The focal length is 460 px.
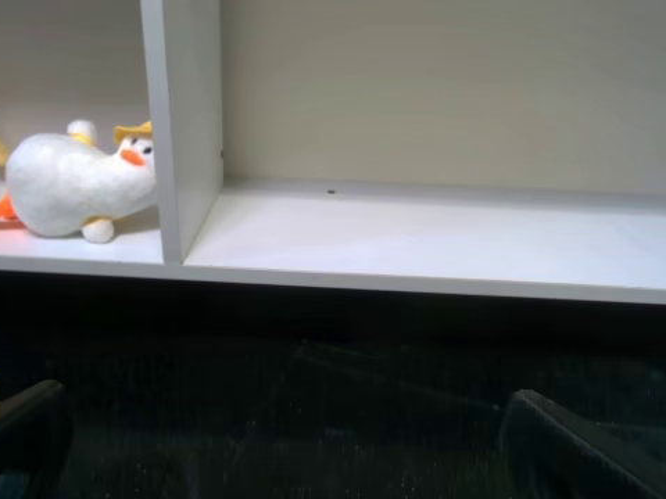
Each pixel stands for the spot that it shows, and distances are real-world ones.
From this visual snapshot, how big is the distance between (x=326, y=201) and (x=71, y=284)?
26.6 cm

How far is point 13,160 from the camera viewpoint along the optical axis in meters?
0.304

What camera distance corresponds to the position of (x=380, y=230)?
0.386 meters

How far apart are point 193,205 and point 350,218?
139 mm

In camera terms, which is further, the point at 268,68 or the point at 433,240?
the point at 268,68

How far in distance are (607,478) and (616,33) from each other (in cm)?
47.7

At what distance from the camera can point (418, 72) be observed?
0.438m

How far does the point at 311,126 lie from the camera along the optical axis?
0.456 meters

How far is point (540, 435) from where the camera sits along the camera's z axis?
87 mm

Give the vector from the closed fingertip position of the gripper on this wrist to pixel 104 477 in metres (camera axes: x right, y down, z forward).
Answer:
(-0.125, 0.103, 0.154)

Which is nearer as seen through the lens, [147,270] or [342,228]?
[147,270]

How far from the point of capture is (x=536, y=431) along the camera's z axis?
8.9cm

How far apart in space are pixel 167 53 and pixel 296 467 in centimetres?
26.1

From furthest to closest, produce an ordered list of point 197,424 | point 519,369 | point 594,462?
point 519,369
point 197,424
point 594,462

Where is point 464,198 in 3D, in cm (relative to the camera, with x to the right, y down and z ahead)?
(12.6, -4.9, 45.8)

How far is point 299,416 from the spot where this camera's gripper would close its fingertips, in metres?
0.225

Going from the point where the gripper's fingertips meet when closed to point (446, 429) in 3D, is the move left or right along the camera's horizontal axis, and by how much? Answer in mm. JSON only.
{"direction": "right", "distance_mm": 84}

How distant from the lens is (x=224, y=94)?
0.439 metres

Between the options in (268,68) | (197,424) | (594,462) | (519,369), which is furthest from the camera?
(268,68)

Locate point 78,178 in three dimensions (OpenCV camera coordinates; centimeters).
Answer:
(-17.6, -5.0, 29.9)

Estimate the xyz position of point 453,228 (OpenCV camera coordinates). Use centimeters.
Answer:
(10.1, -1.8, 39.9)

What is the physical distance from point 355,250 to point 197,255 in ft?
0.388

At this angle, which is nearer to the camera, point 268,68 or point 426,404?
point 426,404

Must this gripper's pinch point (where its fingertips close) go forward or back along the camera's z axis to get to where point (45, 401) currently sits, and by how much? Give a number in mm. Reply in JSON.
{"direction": "back", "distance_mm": 18}

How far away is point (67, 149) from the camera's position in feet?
0.989

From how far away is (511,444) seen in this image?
0.097 metres

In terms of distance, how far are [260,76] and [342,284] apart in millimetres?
240
